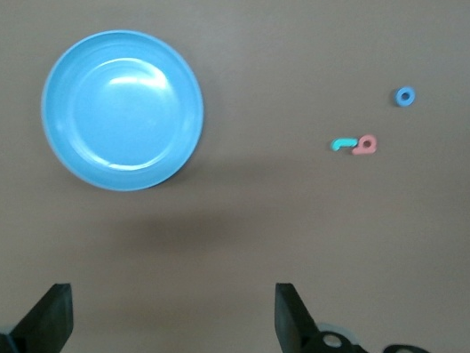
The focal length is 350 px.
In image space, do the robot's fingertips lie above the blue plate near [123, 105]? No
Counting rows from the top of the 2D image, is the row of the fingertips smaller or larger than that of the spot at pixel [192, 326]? Smaller
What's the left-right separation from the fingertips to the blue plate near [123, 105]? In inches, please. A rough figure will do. Left: 3 in
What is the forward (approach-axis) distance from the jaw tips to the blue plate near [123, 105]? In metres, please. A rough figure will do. 0.29 m
